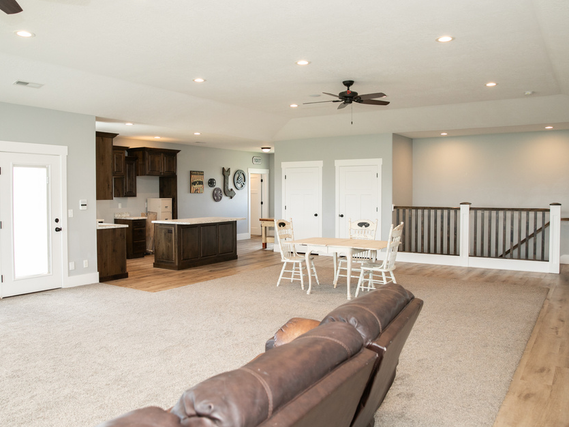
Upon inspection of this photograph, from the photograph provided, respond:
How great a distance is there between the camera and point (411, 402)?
3.01 meters

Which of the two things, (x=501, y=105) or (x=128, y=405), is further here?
(x=501, y=105)

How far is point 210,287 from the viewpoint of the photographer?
6.48 metres

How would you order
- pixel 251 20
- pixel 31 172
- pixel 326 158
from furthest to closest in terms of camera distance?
pixel 326 158 > pixel 31 172 > pixel 251 20

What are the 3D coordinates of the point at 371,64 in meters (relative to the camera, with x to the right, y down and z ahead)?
(0.99, -1.70, 5.09)

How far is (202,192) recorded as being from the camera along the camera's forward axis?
38.5 ft

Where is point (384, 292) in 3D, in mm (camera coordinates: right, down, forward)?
(515, 408, 2321)

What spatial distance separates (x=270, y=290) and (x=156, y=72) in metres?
3.23

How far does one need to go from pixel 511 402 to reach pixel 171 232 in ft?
20.7

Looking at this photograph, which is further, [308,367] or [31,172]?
[31,172]

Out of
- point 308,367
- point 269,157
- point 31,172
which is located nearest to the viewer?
point 308,367

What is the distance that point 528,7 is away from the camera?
341cm

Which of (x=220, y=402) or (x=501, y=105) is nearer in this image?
(x=220, y=402)

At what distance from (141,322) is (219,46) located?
2966mm

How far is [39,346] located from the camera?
4.00 meters

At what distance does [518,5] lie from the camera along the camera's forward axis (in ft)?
11.1

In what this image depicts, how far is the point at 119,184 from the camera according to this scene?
9851 millimetres

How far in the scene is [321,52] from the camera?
4.62 meters

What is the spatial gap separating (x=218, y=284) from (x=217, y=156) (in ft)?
20.1

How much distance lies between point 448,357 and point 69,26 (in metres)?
4.28

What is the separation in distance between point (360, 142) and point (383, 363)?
25.7 ft

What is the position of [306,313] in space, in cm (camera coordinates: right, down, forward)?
(25, 113, 510)

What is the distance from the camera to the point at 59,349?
12.9 ft
